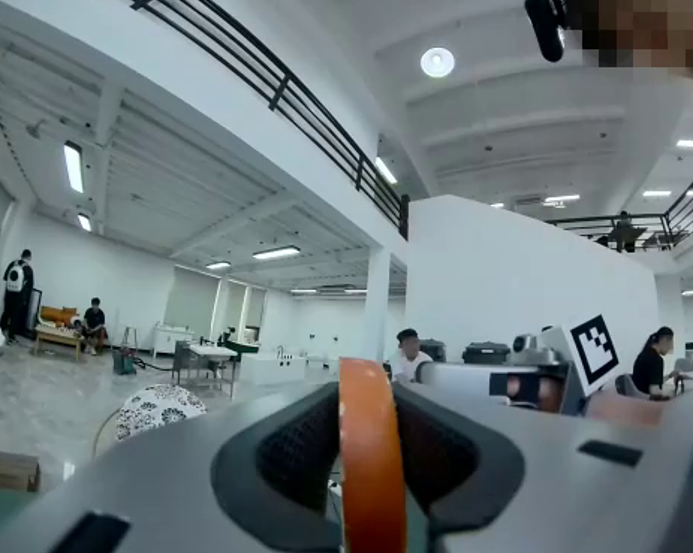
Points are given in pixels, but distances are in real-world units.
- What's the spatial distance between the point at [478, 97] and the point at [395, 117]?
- 192.8 cm
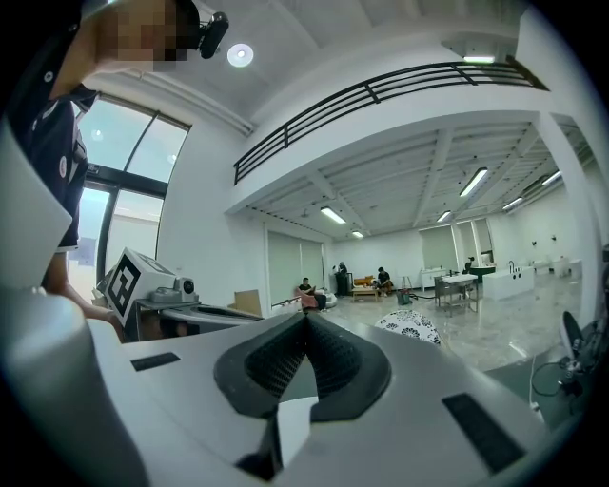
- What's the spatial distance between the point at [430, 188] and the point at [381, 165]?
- 137.2 cm
